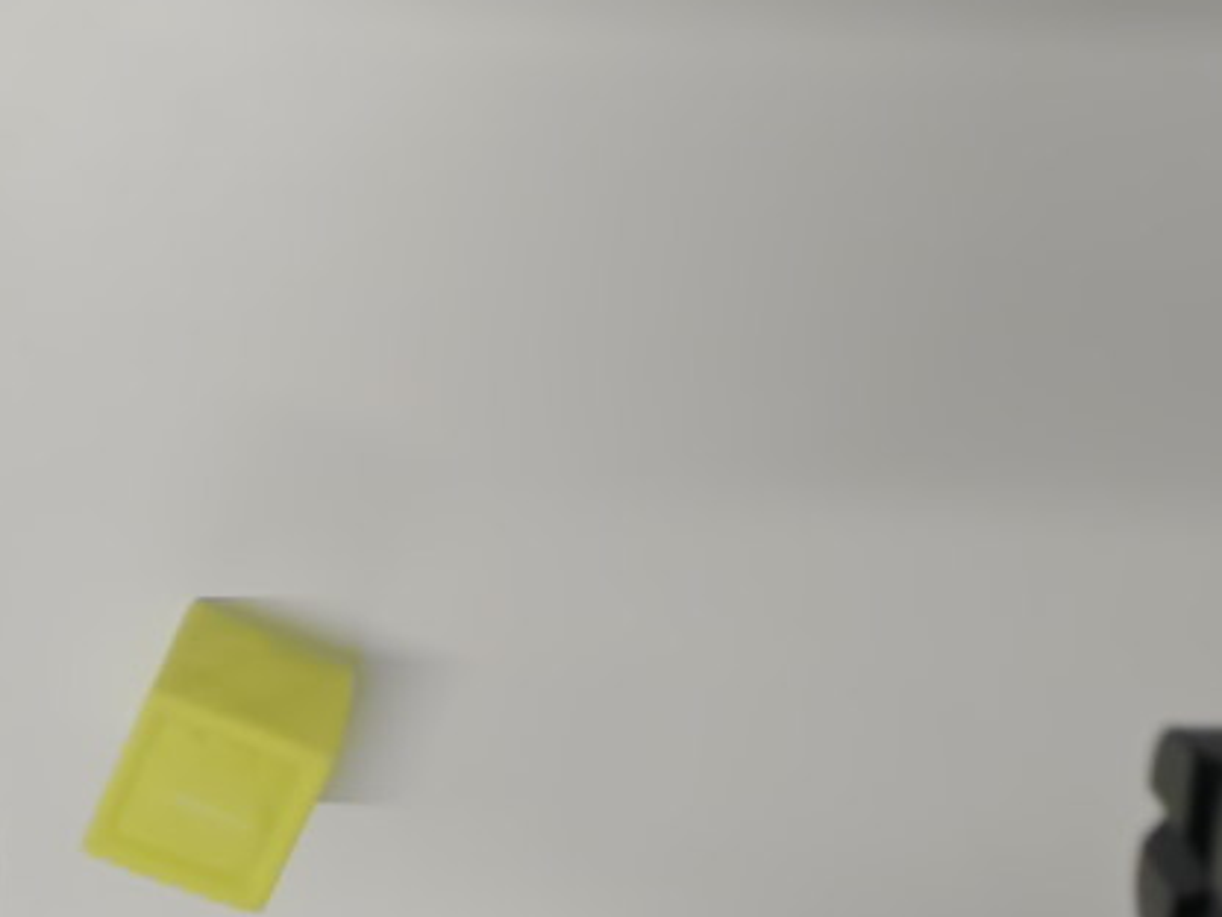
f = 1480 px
the yellow cube maximum length (cm) = 8.1
the yellow cube measured width (cm) = 5.6
straight-line distance the table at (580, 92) to the yellow cube at (221, 756) (cm) = 20.8
